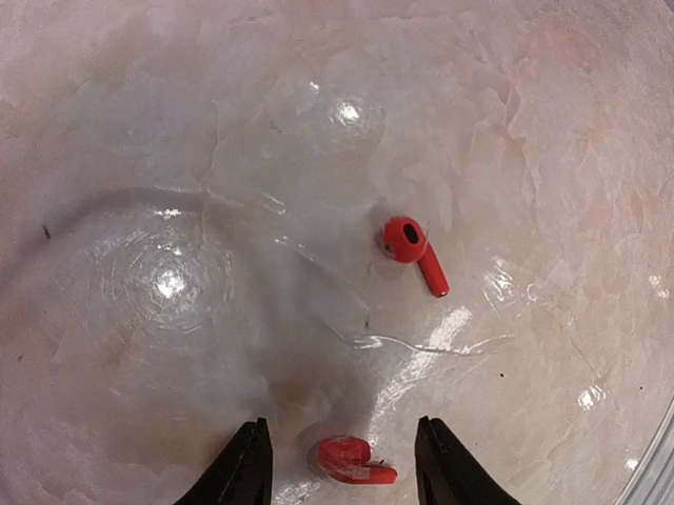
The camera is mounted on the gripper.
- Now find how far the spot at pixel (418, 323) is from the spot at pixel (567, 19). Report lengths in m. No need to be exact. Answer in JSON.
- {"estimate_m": 0.21}
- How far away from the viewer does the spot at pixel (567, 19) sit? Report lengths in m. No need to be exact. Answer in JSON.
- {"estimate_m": 0.17}
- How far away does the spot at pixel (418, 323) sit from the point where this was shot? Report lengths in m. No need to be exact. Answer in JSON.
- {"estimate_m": 0.12}
